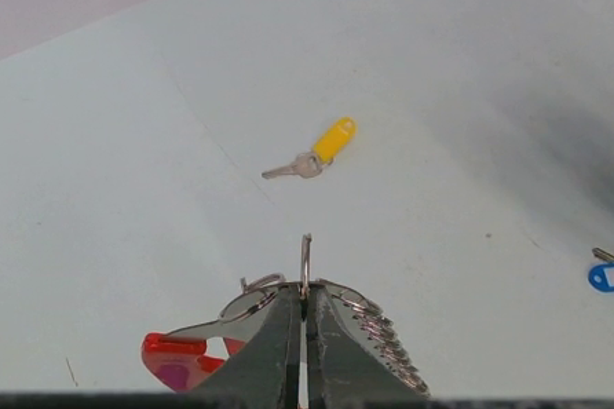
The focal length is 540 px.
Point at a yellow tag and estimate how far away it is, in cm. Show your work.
Position in the image: (337, 137)
Endpoints: (318, 156), (353, 121)
Span in the image = √((353 − 318)² + (156 − 121)²) = 49 px
True span ≈ 4.4 cm
Depth = focal length × true span ÷ span in the image = 540 × 4.4 ÷ 49 = 48.5 cm
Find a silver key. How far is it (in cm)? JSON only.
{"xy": [307, 164], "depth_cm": 47.7}
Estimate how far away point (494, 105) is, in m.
0.498
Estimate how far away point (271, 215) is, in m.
0.455
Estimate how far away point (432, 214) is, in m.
0.444
